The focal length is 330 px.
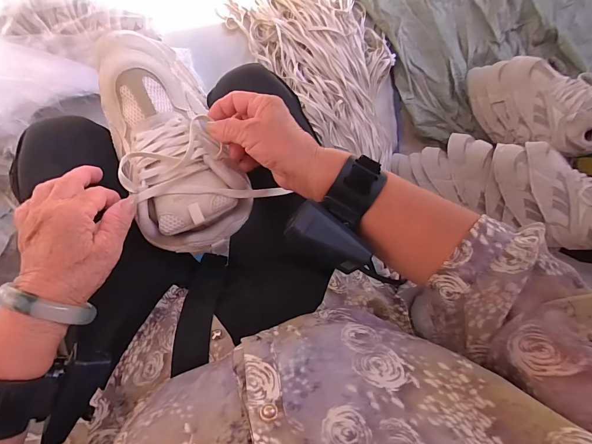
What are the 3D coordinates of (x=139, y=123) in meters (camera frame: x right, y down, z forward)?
(-0.158, -0.100, 0.326)

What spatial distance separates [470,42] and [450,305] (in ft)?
3.042

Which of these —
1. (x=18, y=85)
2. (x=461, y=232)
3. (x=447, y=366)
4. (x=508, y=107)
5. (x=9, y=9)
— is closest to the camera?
(x=447, y=366)

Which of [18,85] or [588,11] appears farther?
[588,11]

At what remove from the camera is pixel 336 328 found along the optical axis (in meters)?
0.248

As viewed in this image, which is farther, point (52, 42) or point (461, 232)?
point (52, 42)

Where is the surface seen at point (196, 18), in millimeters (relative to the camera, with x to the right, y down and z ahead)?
(-243, -491, 790)

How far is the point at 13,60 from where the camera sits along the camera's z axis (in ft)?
1.814

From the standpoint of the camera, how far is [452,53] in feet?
3.030

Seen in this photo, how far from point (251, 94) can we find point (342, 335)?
0.229m

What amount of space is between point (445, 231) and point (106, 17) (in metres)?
0.711

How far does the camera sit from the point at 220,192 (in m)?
0.327

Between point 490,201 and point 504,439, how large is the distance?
660 millimetres

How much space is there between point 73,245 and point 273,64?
709mm

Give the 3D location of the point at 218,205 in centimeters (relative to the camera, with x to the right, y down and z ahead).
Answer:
(-7.9, -1.7, 32.9)

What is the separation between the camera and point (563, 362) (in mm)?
206

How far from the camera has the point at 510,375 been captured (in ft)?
0.756

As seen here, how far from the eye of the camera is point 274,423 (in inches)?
7.28

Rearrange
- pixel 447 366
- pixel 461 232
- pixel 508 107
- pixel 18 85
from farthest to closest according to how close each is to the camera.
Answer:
pixel 508 107, pixel 18 85, pixel 461 232, pixel 447 366

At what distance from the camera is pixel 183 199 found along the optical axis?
31.7 cm

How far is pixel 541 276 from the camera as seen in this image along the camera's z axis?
0.238 m

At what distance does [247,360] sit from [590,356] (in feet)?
0.654

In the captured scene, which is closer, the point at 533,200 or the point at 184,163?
the point at 184,163
